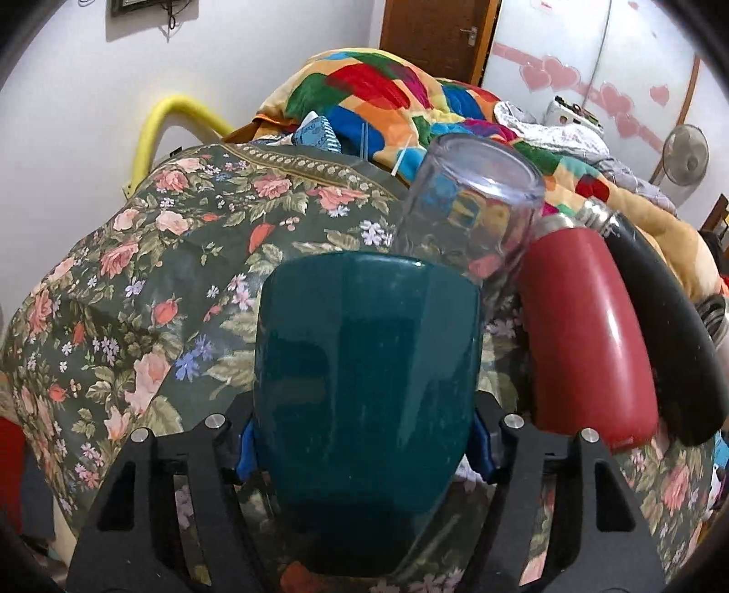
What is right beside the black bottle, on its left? A red bottle.
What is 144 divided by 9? 144 divided by 9 is 16.
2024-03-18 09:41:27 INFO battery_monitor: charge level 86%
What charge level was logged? The logged charge level was 86%.
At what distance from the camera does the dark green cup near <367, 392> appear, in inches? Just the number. 2.5
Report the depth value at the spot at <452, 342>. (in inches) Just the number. 2.8
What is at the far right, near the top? It is an electric fan.
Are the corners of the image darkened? Yes, the corners of the image are dark.
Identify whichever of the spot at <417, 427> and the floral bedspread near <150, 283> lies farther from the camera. floral bedspread near <150, 283>
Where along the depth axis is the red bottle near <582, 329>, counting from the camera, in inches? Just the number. 3.3
